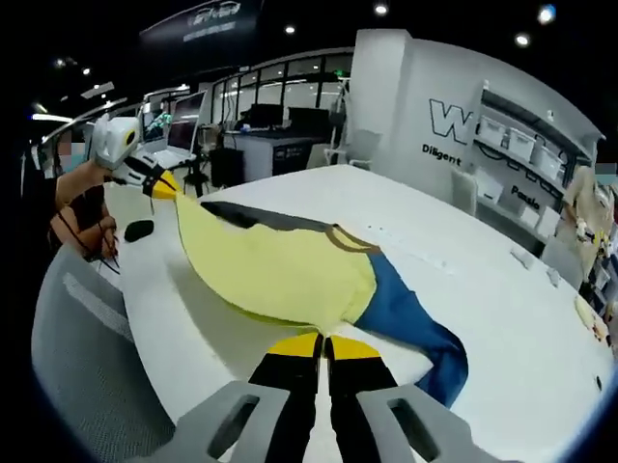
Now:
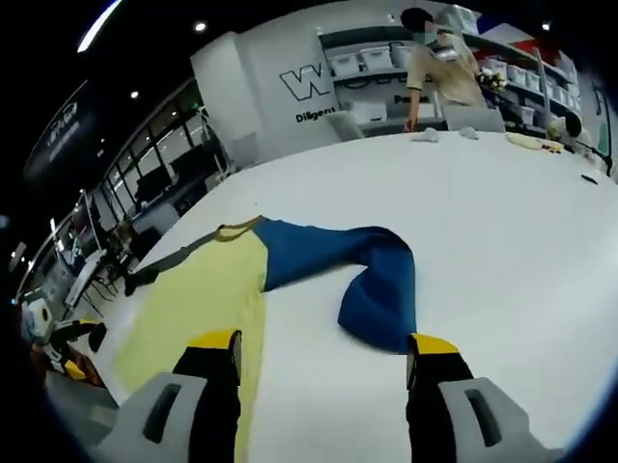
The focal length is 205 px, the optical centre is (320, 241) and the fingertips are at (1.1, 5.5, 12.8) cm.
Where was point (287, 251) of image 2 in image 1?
[388, 302]
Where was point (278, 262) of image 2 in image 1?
[377, 307]
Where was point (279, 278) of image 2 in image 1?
[369, 322]
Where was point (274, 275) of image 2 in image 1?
[367, 317]
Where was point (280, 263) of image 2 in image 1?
[379, 313]
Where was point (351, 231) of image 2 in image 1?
[437, 325]
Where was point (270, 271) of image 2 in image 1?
[367, 311]
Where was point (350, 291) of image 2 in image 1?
[419, 382]
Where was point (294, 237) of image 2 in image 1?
[397, 294]
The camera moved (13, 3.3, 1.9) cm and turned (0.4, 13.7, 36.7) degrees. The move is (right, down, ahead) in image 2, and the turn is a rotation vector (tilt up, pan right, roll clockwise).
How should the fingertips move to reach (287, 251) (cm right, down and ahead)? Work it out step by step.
Same point in image 1: (388, 302)
Lens distortion: too large to triangulate
Depth by eye ≈ 31.6 cm
Right of the camera = (x − centre x) × depth ÷ focal length = (287 − 320) × 31.6 ÷ 205 = -5.1 cm
Down from the camera = (y − centre y) × depth ÷ focal length = (251 − 241) × 31.6 ÷ 205 = 1.5 cm
From the fingertips = (right, down, depth) − fingertips = (-5.1, 1.5, 31.6) − (1.1, 5.5, 12.8) = (-6.2, -4.0, 18.8) cm
If I closed now, would that point be between the fingertips? no
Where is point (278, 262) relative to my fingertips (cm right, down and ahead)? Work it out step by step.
Same point in image 1: (377, 307)
Lens distortion: too large to triangulate
Depth by eye ≈ 29.9 cm
Right of the camera ≈ -6.3 cm
Down from the camera ≈ 3.2 cm
From the fingertips = (right, down, depth) − fingertips = (-6.3, 3.2, 29.9) − (1.1, 5.5, 12.8) = (-7.4, -2.3, 17.1) cm
If I closed now, would that point be between the fingertips? no
